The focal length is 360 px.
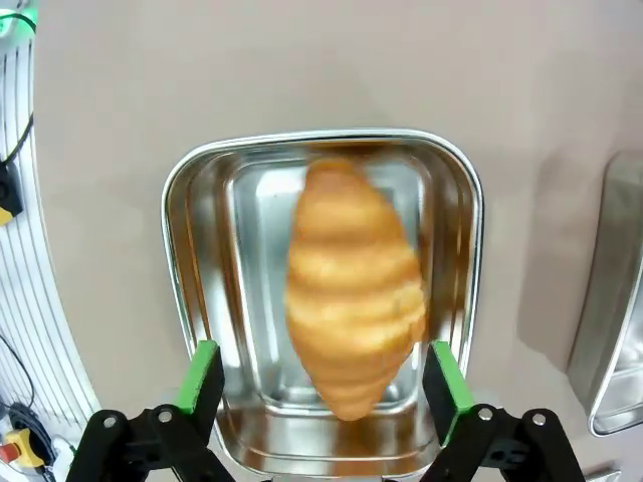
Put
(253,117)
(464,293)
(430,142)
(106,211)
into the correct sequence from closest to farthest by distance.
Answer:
1. (430,142)
2. (464,293)
3. (253,117)
4. (106,211)

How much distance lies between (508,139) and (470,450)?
0.513ft

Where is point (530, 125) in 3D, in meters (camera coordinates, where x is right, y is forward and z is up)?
(0.111, 0.164, 0.066)

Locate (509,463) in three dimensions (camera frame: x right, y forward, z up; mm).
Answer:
(51, 78, -59)

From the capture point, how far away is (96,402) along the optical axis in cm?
44.9

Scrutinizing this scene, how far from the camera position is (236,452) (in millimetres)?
184

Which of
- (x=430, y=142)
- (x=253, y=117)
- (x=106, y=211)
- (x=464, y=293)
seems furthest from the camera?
(x=106, y=211)

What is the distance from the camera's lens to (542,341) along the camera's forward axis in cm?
20.2

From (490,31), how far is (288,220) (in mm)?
149

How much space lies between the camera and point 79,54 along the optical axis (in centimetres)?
17.2

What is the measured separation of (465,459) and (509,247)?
14.6 cm

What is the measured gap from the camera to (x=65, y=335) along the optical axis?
1.361 ft

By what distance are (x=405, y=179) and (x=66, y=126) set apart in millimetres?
214

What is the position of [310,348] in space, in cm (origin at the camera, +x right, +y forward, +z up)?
(-0.5, 15.3, -4.3)

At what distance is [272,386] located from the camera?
8.81 inches

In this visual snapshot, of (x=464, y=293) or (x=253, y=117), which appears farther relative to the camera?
(x=253, y=117)

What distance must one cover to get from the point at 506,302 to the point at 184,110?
0.21 m

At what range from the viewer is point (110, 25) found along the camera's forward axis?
166mm

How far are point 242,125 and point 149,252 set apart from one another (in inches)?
3.85

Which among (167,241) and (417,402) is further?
(417,402)

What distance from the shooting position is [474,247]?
13.3cm

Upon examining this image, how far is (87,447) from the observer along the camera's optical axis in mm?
70

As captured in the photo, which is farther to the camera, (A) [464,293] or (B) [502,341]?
(B) [502,341]
